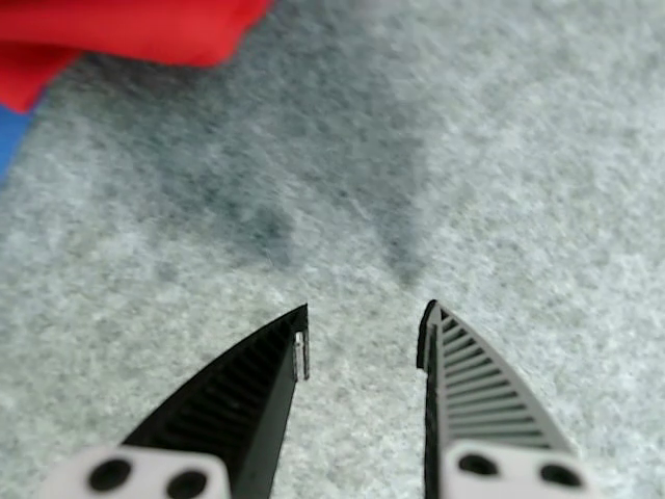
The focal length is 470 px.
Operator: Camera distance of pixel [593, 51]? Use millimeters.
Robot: 113 millimetres
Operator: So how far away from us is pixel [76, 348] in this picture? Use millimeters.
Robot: 129 millimetres
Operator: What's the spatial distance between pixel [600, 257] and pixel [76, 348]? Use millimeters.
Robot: 145 millimetres
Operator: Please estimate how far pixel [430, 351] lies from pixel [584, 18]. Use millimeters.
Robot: 86 millimetres
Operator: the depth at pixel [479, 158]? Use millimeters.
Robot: 120 millimetres
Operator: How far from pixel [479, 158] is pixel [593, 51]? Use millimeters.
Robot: 36 millimetres
